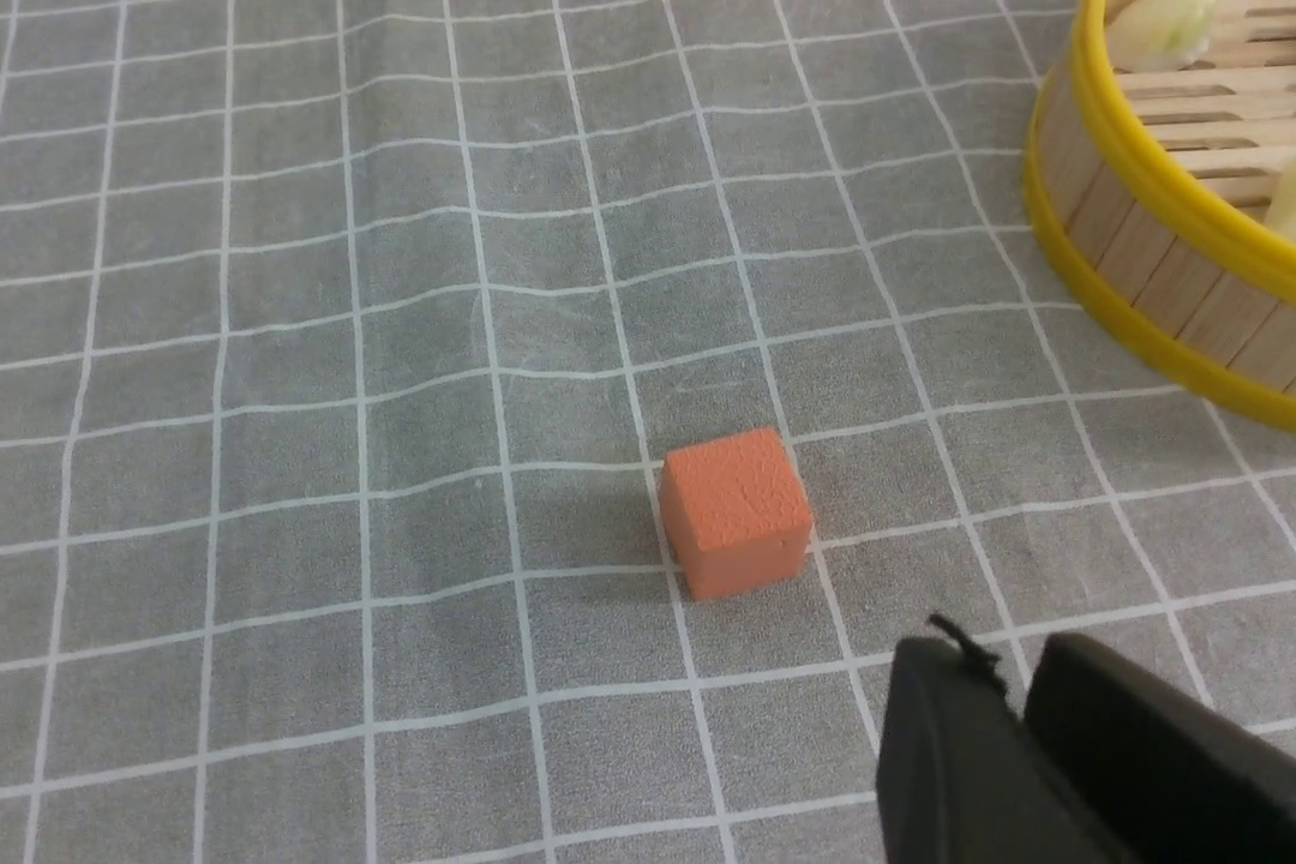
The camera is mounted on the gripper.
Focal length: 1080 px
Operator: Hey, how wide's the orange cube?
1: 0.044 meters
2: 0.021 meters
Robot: 1: 0.044 meters
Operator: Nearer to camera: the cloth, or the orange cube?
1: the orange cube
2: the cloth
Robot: 1: the orange cube
